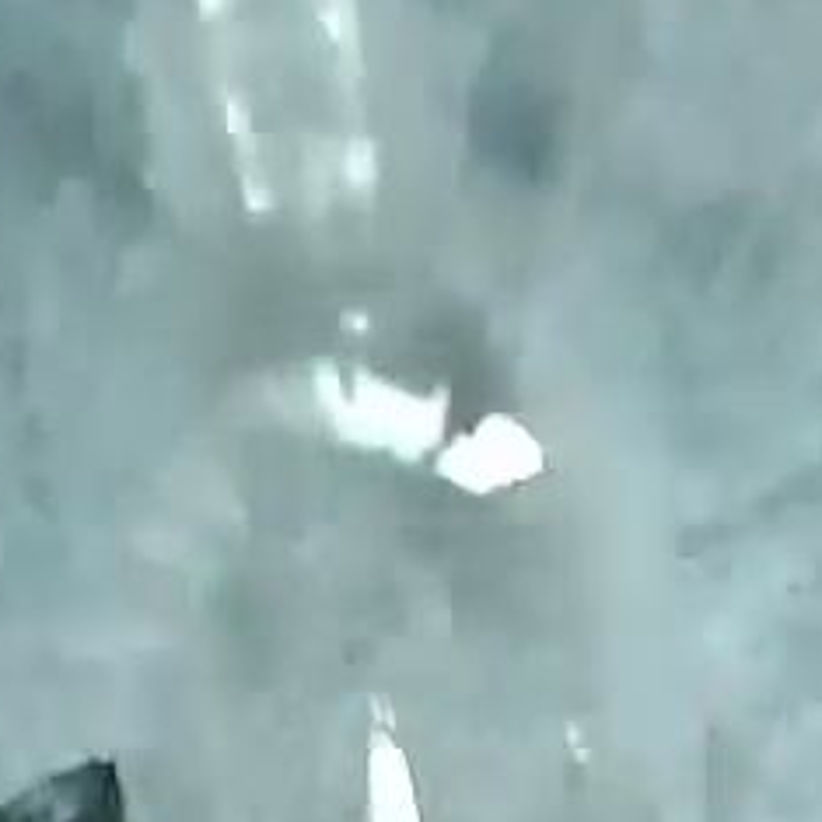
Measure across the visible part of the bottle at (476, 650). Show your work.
Real size ≈ 4.4 cm
Endpoints: (141, 685), (659, 632)
Size in the image = √((659 − 141)² + (685 − 632)²) = 521 px
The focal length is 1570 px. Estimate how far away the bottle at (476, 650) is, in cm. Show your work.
Distance from the camera = focal length × real size ÷ size in the image = 1570 × 4.4 ÷ 521 = 13.3 cm
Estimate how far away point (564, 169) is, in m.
0.120
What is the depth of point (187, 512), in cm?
13.0
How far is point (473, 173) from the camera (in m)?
0.120
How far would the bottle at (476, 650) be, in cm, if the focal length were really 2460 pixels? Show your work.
Distance from the camera = focal length × real size ÷ size in the image = 2460 × 4.4 ÷ 521 = 20.8 cm
